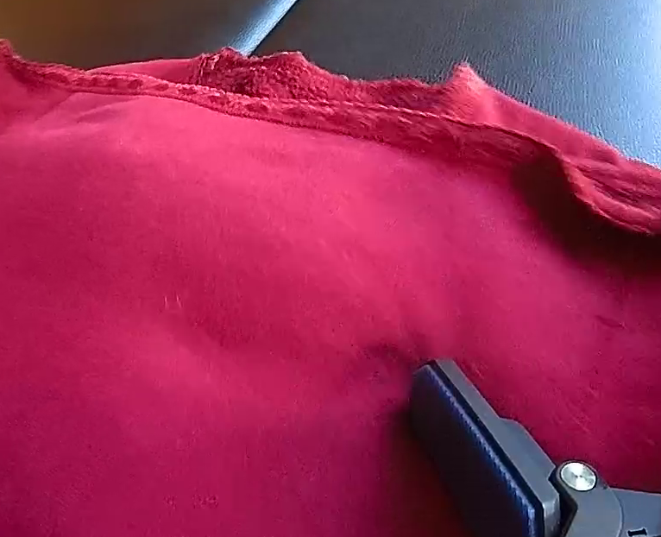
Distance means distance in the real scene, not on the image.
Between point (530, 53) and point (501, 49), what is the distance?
0.046ft

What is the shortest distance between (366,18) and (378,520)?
244mm

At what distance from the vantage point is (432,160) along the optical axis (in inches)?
6.35

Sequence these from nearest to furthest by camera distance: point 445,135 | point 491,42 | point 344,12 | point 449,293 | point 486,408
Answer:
point 486,408
point 449,293
point 445,135
point 491,42
point 344,12

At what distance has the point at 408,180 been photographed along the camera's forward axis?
157mm

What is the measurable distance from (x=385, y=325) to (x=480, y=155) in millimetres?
65

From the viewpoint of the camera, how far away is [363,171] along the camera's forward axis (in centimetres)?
16.1

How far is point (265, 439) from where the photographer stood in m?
0.117

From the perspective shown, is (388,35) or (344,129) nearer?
(344,129)

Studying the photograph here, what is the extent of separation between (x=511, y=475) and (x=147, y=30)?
1.163 feet

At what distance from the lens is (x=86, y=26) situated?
0.373 meters

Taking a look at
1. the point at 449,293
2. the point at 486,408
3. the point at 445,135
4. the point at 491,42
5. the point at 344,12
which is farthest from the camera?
the point at 344,12

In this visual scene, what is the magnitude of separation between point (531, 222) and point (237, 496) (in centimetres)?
10.6

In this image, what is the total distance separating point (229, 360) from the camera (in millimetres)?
128

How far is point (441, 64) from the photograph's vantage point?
223 millimetres

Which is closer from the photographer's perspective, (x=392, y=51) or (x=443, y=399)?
(x=443, y=399)

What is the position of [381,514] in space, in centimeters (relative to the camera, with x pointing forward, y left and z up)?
(10.5, -1.4, -5.2)

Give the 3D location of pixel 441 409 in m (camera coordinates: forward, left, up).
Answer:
(0.106, -0.024, -0.029)

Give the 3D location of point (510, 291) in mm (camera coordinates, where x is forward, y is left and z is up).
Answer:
(133, -47, -7)

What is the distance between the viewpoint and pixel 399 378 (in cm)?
12.4

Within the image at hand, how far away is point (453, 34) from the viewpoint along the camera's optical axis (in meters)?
0.235

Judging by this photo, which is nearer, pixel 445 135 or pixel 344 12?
pixel 445 135
